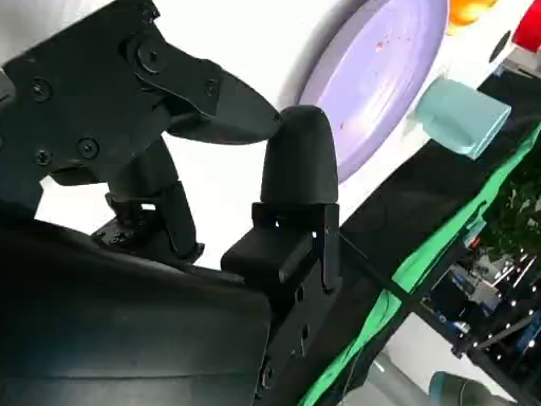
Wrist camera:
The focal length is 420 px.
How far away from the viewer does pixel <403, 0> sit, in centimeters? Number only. 31.4
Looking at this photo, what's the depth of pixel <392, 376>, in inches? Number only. 60.6
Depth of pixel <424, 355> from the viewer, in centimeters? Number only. 163.6
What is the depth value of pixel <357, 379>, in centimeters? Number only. 127.1
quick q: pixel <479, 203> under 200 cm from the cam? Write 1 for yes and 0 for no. 1
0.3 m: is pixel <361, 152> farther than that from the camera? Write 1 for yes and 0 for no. 1
